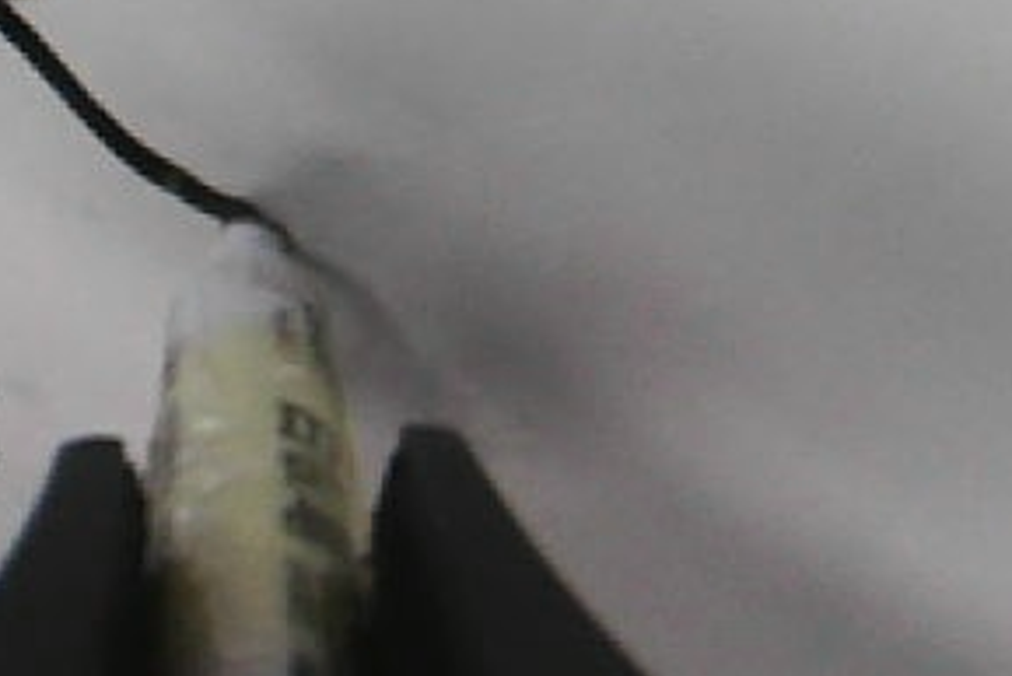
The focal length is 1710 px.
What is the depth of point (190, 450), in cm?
10.5
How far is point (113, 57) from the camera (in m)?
0.20
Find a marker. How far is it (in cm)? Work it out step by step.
Location: (253, 513)
Endpoints: (159, 604), (355, 604)
Size in pixels = 355 − 159 = 196 px
Real size ≈ 1.1 cm
Depth = focal length × real size ÷ size in pixels = 1710 × 1.1 ÷ 196 = 9.6 cm
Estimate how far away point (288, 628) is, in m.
0.09
